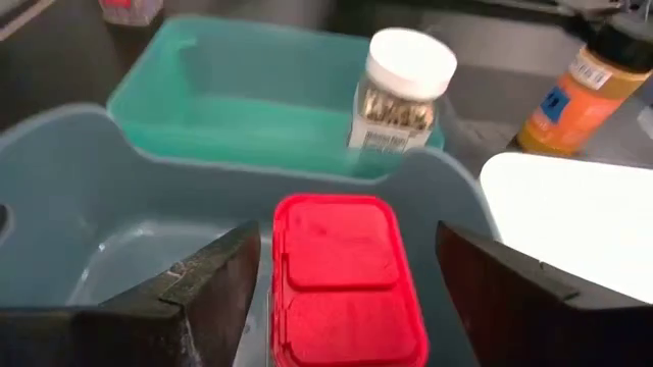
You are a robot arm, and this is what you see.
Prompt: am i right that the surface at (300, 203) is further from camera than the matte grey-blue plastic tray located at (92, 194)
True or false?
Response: false

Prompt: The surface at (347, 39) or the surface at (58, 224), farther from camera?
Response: the surface at (347, 39)

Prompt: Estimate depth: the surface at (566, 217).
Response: 16.4 centimetres

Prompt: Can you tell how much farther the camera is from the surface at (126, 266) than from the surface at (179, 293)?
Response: 12.0 centimetres

